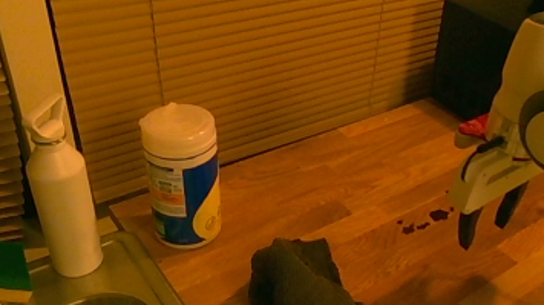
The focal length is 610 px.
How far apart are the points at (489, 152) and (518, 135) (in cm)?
4.1
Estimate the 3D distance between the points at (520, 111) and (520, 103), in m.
0.010
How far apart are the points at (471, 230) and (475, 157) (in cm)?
14.4
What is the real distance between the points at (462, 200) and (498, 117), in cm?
11.6
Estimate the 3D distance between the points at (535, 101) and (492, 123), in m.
0.141
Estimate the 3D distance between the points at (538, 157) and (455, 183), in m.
0.156
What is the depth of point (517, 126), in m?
0.759
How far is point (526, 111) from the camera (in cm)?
66.5
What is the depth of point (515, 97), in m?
0.748
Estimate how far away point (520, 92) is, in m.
0.738
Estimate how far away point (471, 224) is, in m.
0.853
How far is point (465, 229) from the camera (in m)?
0.870
